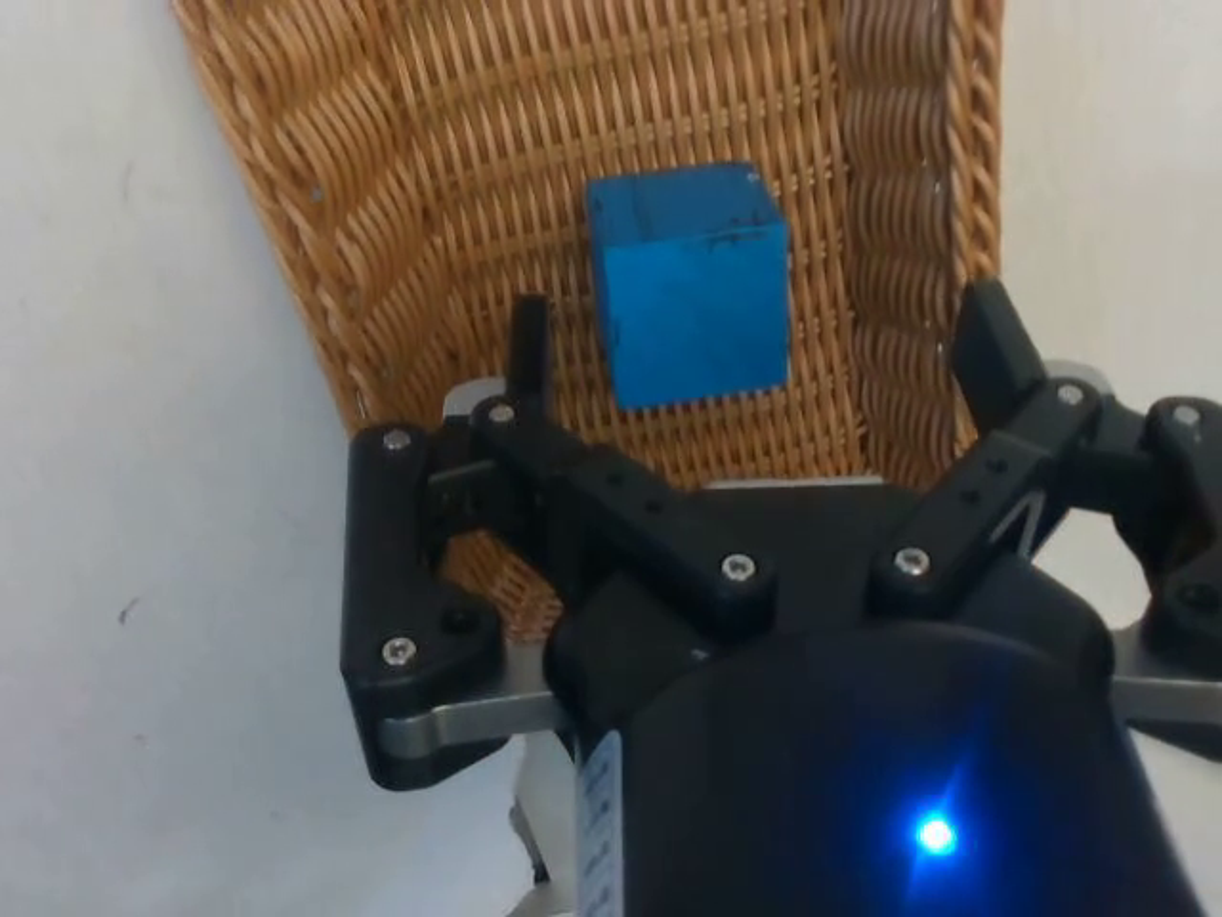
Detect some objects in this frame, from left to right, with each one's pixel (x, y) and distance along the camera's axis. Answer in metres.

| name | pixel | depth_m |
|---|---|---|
| brown wicker basket | [411, 169] | 0.339 |
| blue cube | [690, 264] | 0.305 |

